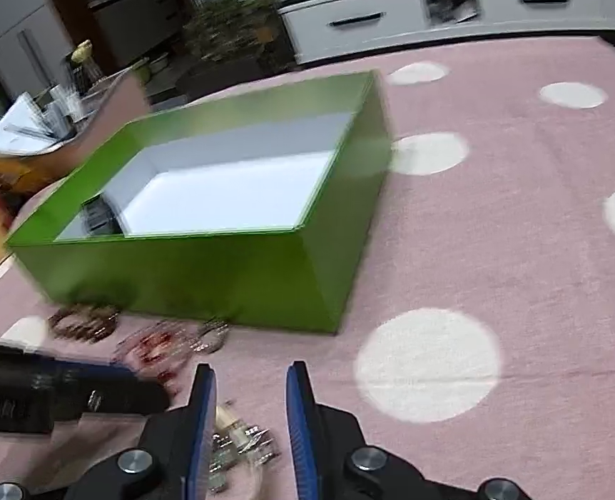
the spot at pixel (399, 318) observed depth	9 inches
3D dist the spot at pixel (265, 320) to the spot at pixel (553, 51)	20 inches
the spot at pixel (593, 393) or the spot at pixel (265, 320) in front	the spot at pixel (593, 393)
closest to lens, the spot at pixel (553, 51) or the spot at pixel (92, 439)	the spot at pixel (92, 439)
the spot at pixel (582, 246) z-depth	9 inches
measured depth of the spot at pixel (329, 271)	9 inches
